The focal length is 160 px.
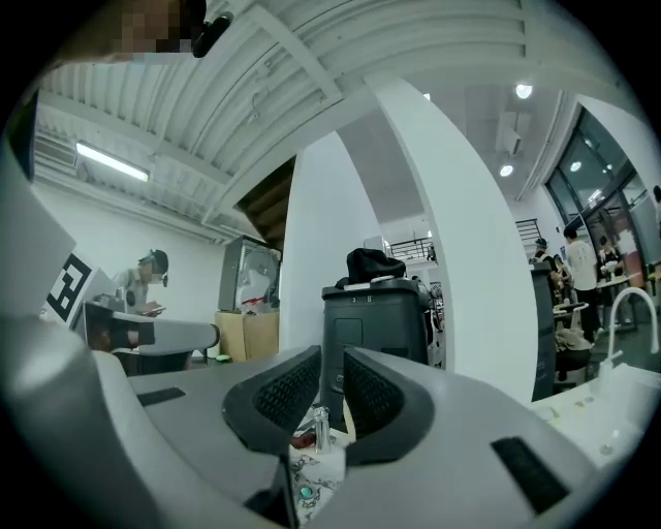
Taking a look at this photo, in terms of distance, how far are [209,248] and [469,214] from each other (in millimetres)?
3659

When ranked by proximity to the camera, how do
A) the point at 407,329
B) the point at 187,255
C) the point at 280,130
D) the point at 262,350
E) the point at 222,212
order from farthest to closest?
the point at 187,255 → the point at 222,212 → the point at 280,130 → the point at 262,350 → the point at 407,329

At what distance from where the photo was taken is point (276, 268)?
1843 millimetres

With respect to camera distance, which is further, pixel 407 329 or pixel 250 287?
pixel 250 287

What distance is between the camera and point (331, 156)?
1779 mm

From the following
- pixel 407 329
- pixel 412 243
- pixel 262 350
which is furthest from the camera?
pixel 412 243

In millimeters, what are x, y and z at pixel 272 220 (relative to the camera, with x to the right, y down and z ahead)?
(-914, -712, 2243)

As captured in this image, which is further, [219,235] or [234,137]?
[219,235]

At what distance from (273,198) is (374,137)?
3.295 meters

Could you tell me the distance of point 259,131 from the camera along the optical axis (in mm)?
1206

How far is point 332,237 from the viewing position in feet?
4.625

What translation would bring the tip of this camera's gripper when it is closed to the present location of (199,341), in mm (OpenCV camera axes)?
(-123, 20, 10)

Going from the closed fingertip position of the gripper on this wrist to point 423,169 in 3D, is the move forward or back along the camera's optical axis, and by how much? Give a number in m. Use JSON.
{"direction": "forward", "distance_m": 0.283}

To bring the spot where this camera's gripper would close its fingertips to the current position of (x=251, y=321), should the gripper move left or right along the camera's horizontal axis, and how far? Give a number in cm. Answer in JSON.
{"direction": "left", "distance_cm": 43.1}

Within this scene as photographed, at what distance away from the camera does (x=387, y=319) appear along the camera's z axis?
0.655m

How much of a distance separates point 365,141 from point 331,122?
3221 mm

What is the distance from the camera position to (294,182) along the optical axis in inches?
45.84

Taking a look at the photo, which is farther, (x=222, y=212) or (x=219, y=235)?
(x=219, y=235)

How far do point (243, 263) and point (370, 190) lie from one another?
15.851ft

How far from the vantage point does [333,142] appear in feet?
6.491

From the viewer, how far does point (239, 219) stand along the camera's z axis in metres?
2.260

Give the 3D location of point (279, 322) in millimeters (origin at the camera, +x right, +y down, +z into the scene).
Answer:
(-327, 349, 912)

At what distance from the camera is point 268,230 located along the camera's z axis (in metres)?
2.396

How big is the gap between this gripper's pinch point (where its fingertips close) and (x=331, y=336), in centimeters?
73.3

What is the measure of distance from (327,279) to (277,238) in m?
1.552

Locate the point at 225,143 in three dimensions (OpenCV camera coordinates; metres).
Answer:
(-1.173, -1.372, 1.245)

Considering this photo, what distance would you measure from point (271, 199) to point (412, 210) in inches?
226.82
